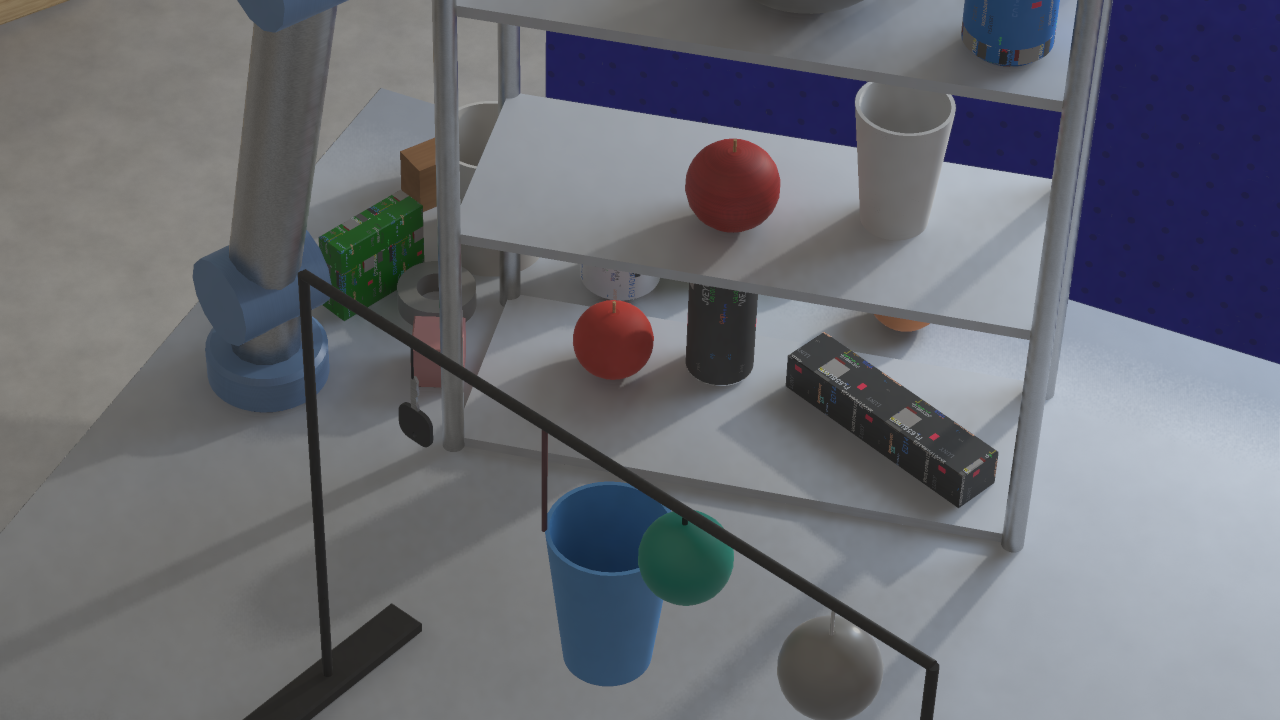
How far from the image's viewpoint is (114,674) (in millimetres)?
2305

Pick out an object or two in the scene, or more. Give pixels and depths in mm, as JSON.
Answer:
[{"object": "cup", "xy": [900, 156], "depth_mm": 2284}]

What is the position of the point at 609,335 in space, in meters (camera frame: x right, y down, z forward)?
(-0.023, -0.019, 2.490)

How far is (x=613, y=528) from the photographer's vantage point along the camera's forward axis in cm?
205.8

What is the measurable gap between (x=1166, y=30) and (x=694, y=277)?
724 mm

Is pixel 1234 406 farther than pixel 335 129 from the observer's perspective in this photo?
No

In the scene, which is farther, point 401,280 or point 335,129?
point 335,129

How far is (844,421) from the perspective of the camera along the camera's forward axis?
2490 mm

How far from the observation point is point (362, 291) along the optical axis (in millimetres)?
2582

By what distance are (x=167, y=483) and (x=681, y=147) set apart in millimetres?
461

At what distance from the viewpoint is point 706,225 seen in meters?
2.355

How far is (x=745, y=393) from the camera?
2521 millimetres

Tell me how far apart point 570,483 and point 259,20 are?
1.515 ft

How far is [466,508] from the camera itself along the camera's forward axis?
243.5 centimetres

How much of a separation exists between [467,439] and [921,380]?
1.174 feet

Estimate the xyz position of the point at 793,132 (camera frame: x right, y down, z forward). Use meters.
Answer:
(0.147, -0.218, 3.116)

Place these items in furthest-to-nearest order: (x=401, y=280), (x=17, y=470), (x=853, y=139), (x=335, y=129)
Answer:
(x=335, y=129) > (x=17, y=470) > (x=853, y=139) > (x=401, y=280)

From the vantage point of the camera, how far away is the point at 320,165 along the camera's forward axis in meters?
2.729
